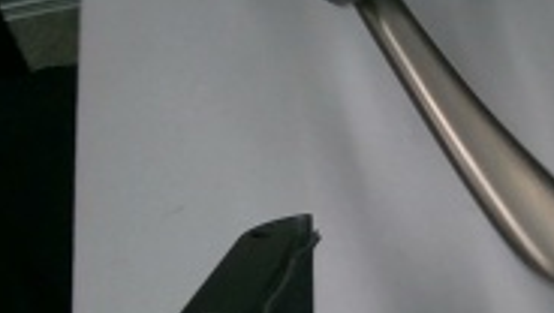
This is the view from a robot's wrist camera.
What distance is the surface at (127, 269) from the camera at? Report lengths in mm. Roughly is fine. Roughly 196 mm from the viewpoint.
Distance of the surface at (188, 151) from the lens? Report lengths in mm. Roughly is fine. Its depth is about 215 mm.
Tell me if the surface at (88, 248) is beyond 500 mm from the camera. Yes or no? No
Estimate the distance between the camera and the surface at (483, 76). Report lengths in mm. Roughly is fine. Roughly 205 mm.
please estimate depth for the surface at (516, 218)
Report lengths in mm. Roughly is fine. Looks like 116 mm.
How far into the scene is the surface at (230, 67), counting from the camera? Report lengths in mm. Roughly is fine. About 231 mm.
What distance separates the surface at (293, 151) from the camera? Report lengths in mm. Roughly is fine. 206 mm from the camera.
